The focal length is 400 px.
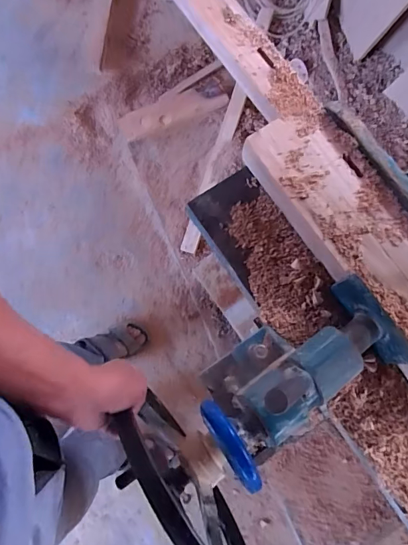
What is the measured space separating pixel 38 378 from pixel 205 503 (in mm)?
271

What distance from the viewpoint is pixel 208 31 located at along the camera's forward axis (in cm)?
56.0

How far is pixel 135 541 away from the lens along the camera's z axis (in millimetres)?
1360

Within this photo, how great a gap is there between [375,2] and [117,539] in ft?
7.08

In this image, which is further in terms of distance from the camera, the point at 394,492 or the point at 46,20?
the point at 46,20

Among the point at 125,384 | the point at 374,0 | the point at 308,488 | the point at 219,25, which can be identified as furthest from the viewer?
the point at 374,0

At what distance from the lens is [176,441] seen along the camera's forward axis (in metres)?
0.57

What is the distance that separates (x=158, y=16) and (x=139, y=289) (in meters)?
1.12

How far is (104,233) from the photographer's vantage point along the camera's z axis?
1.44 meters

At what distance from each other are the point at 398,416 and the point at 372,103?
1.25 m

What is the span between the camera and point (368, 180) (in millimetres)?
494

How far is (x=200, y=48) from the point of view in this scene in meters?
1.50

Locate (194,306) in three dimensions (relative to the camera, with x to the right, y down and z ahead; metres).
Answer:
(-0.023, 0.095, 1.362)

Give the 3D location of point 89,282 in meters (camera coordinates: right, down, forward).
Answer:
(-0.390, 0.014, 1.408)

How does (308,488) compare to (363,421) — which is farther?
(308,488)

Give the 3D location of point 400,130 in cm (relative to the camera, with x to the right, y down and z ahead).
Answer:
(70.9, -52.4, 133.4)

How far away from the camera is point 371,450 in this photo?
0.50 metres

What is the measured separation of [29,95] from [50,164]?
0.871 ft

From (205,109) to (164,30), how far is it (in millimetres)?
404

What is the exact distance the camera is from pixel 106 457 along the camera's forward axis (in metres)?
1.12

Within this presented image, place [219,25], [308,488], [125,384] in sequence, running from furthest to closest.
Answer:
[308,488], [219,25], [125,384]

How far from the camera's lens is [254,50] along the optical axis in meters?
0.53

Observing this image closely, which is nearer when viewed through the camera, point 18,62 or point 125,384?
point 125,384
